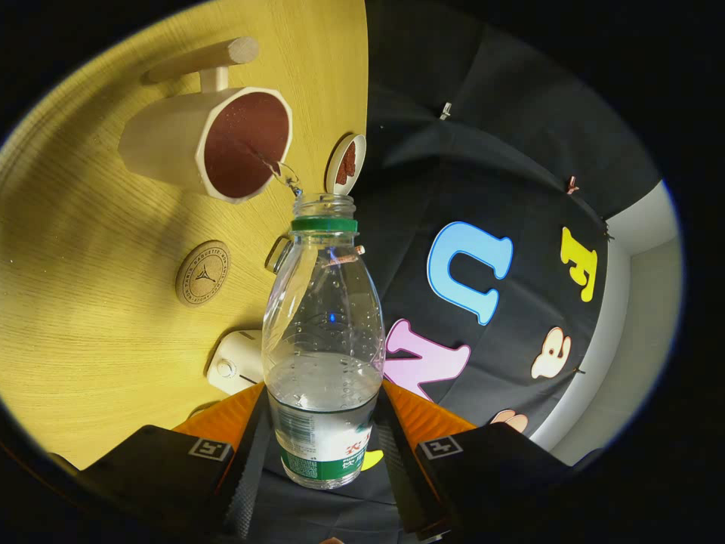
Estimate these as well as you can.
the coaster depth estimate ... 23.8 cm
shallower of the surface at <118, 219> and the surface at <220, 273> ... the surface at <118, 219>
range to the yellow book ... not in view
